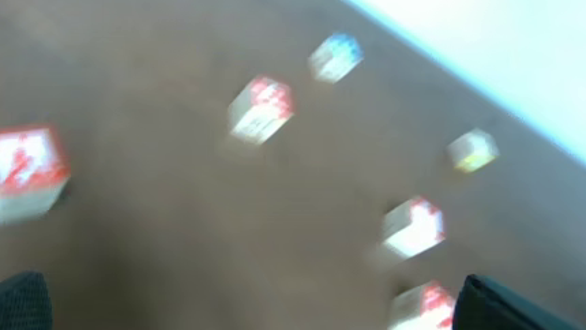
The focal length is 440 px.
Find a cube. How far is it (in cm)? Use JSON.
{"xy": [19, 168], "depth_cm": 19.6}
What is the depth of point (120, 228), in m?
0.241
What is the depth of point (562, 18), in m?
0.636
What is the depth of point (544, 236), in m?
0.537
